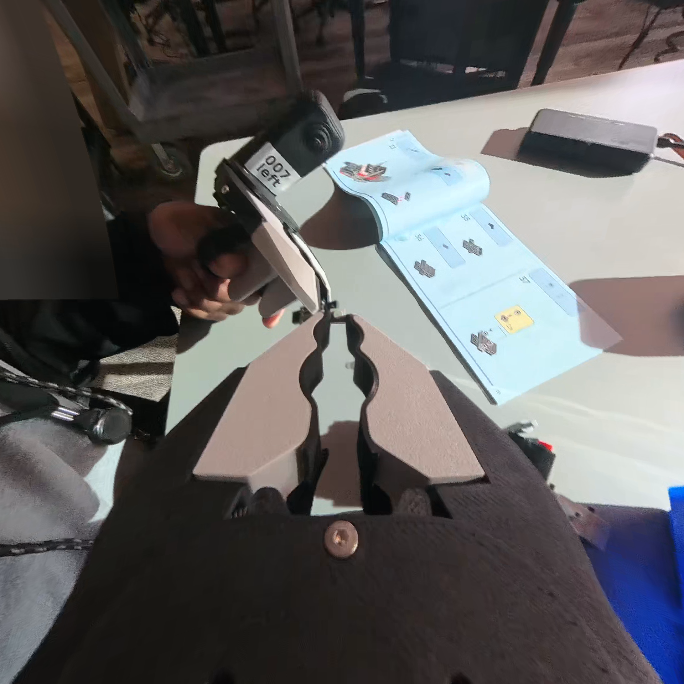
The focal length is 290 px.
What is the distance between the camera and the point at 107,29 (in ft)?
5.277

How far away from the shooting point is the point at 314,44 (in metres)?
2.385

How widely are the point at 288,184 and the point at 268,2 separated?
13.487 feet

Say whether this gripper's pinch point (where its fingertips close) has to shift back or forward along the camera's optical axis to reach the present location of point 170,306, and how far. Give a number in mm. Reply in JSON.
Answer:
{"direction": "forward", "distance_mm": 130}

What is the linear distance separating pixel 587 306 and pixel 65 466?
1.462 feet

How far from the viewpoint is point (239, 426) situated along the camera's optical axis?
0.246ft

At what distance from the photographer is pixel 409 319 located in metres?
0.270

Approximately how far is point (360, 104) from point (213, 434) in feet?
3.854

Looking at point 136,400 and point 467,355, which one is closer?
point 467,355

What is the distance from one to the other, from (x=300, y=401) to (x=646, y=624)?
25.3 centimetres

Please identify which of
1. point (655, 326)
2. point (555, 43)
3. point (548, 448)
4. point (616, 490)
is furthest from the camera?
point (555, 43)

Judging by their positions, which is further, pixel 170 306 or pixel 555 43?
pixel 555 43

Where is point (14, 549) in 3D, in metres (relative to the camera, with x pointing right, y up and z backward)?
(-0.191, -0.121, -0.168)

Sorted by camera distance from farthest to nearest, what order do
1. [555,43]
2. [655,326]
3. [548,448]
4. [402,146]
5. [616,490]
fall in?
[555,43]
[402,146]
[655,326]
[616,490]
[548,448]

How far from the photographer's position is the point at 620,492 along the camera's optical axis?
196mm

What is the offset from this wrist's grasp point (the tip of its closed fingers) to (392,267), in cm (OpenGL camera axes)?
(5.4, 6.3, -14.7)

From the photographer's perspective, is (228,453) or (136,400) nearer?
(228,453)

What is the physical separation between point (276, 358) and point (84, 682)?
7.5cm

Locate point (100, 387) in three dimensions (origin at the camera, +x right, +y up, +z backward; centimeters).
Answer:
(-98.7, -18.4, -117.2)

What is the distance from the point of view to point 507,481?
6.5cm

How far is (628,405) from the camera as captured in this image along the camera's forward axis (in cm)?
22.0

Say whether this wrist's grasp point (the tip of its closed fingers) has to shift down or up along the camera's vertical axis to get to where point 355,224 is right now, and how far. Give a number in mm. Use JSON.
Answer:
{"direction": "up", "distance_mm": 121}

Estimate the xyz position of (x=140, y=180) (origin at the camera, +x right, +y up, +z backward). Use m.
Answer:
(-1.220, 0.982, -1.741)

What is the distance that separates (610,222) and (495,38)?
1.080 meters

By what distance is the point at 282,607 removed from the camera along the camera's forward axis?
1.68 inches

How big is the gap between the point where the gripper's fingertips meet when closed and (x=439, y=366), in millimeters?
132

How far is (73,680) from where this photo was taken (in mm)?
36
